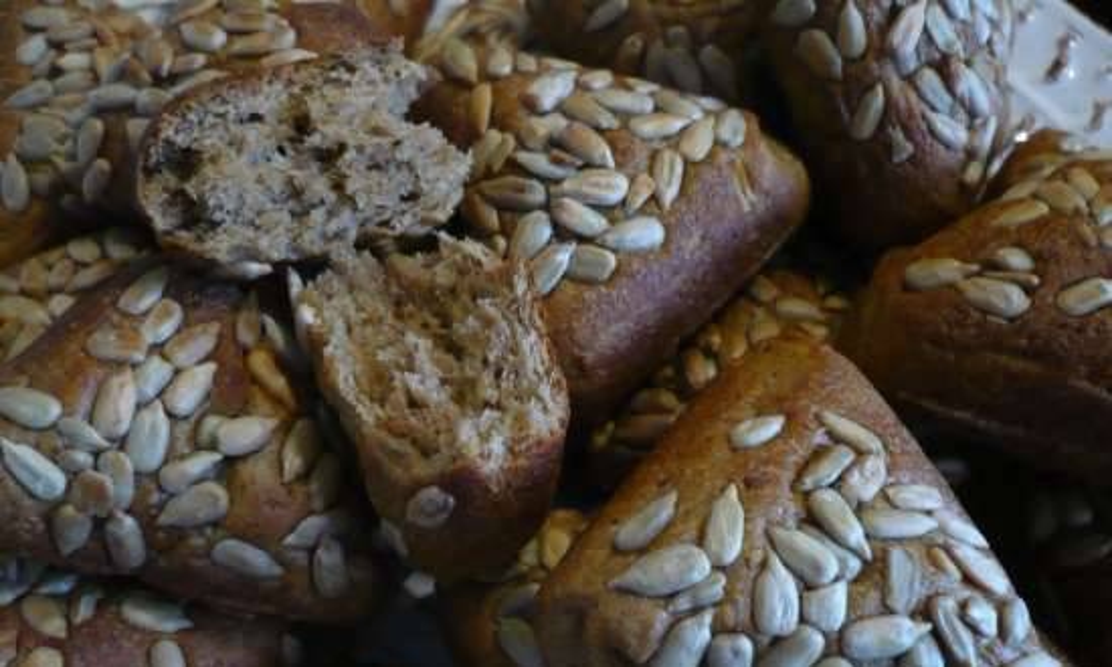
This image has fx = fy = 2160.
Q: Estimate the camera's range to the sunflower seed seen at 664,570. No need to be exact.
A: ~24 cm
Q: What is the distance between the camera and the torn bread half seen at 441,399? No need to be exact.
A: ~26 cm
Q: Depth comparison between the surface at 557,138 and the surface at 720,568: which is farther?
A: the surface at 557,138
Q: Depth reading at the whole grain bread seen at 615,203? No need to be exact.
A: ~28 cm
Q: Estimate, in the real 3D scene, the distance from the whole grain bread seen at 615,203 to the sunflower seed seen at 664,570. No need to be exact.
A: ~6 cm
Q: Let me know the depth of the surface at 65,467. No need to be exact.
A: ~25 cm
